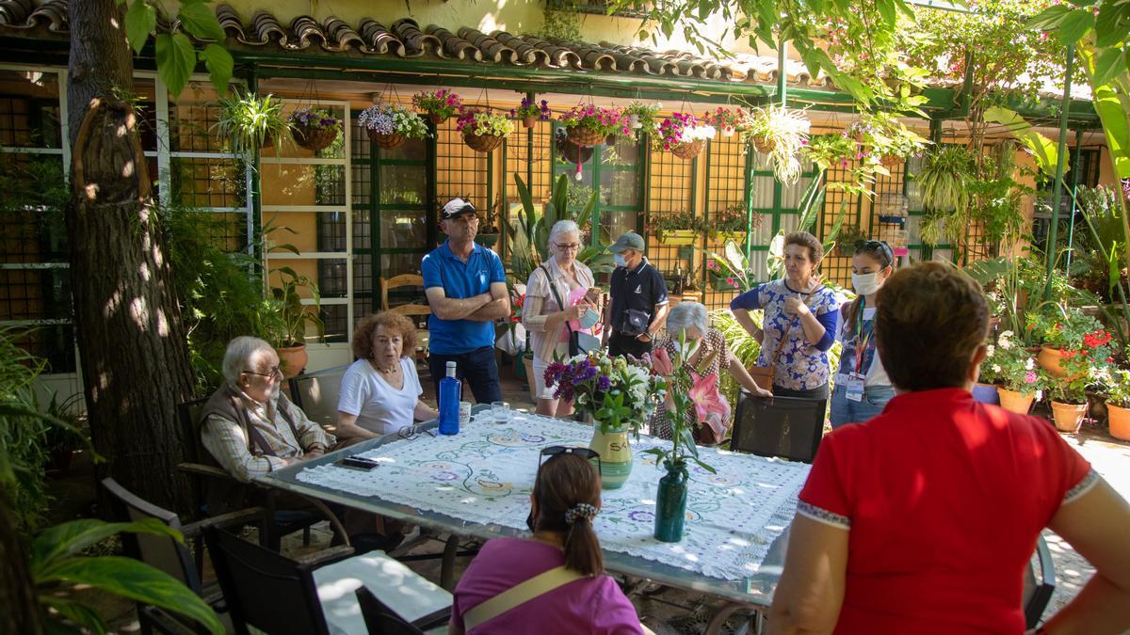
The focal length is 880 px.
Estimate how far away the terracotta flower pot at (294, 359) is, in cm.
740.2
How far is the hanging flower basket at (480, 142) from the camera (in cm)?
773.8
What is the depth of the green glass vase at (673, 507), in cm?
297.7
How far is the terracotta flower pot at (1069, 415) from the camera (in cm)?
757.8
